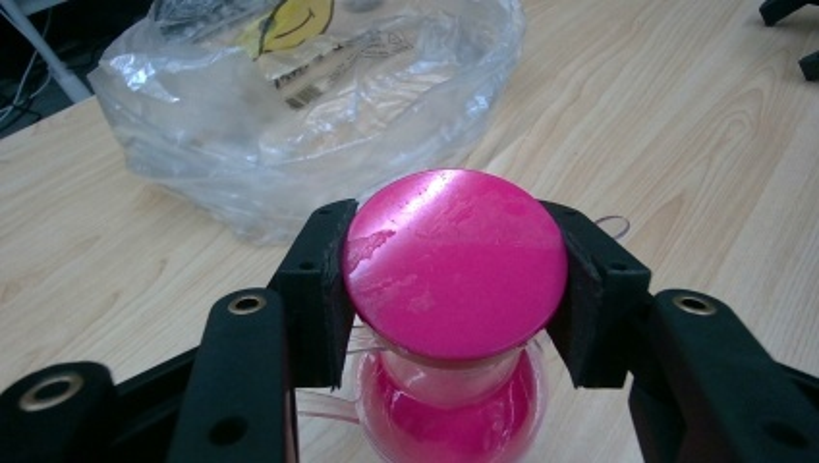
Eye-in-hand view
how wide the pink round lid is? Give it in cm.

The pink round lid: about 4.6 cm.

